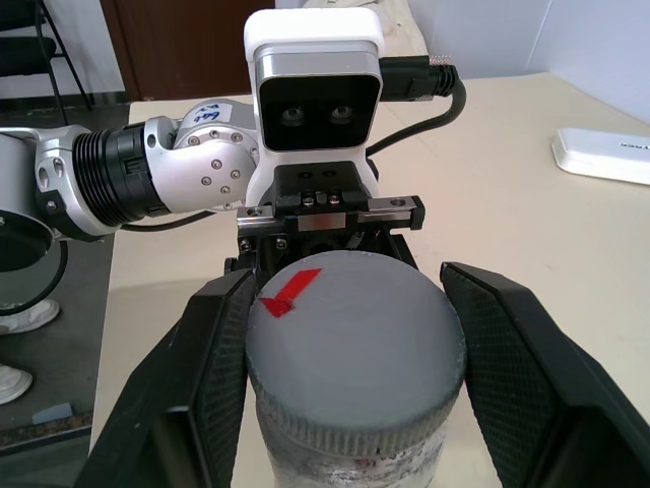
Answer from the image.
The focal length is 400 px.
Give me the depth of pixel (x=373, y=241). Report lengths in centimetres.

16.9 cm

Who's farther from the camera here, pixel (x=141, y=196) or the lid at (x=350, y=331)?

pixel (x=141, y=196)

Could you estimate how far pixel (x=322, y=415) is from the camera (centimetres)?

7.4 cm

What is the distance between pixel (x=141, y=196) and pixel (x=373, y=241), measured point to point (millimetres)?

139 mm

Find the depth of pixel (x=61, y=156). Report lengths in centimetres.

21.6 cm

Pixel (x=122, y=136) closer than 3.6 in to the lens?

nope

